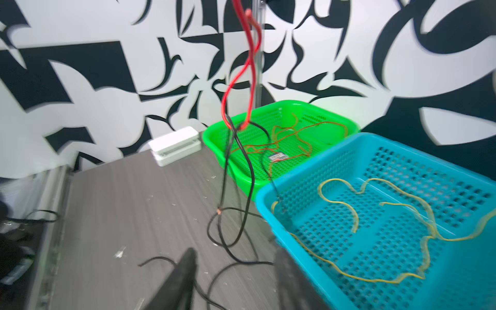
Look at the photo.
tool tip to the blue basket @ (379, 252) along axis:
14.0 cm
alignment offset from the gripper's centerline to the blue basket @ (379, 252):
24.4 cm right, 18.7 cm down
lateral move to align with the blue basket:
24.4 cm right
